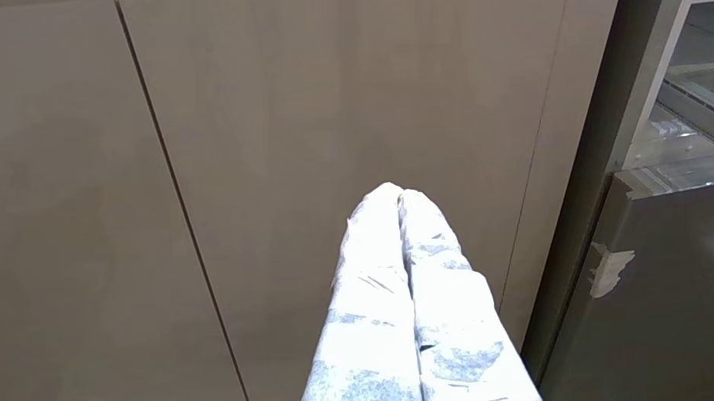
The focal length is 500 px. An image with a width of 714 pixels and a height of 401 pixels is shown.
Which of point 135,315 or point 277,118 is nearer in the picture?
point 277,118

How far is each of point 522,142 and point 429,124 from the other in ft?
0.44

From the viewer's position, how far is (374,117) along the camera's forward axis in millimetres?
581

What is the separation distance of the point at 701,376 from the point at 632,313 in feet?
1.20

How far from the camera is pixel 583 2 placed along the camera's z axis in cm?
55.8

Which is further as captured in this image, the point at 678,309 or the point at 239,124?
the point at 678,309

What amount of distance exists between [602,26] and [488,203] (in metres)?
0.25

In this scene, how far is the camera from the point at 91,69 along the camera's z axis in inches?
18.93

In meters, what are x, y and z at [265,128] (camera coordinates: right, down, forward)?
(-0.102, -0.078, 0.558)

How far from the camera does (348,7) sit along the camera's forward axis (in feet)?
1.65

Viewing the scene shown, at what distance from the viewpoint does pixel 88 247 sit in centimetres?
59.2

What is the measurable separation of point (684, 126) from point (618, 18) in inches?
7.24

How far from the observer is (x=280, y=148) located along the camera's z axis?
576mm

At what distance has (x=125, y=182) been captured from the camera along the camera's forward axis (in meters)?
0.56

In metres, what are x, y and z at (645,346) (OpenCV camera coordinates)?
(0.500, 0.255, 0.854)

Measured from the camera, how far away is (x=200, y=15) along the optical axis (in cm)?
47.8

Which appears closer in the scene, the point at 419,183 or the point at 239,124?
the point at 239,124
